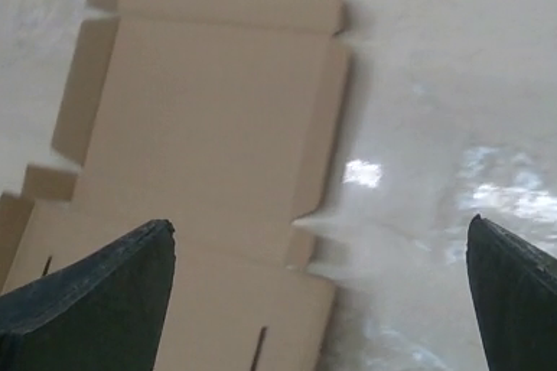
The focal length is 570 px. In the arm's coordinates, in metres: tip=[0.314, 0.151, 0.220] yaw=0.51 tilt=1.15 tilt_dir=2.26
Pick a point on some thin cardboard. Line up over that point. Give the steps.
Thin cardboard: pixel (201, 110)
Spot straight below the gripper: (452, 268)
Error right in the picture ≈ -0.178 m
Error up in the picture ≈ 0.118 m
Picture right, in the arm's axes = (cos(yaw), sin(yaw)) = (cos(0.51), sin(0.51)) = (0.873, 0.488)
Picture up, in the arm's axes = (-sin(yaw), cos(yaw)) = (-0.488, 0.873)
Move = error right × picture right + error up × picture up = -0.178 × (0.873, 0.488) + 0.118 × (-0.488, 0.873) = (-0.213, 0.016) m
New position = tip + move = (0.314, 0.151) + (-0.213, 0.016) = (0.101, 0.167) m
Length of the move = √((-0.213)² + 0.016²) = 0.214 m
Lined up before the move (within 0.02 m)? 0.214 ≥ 0.02, so no
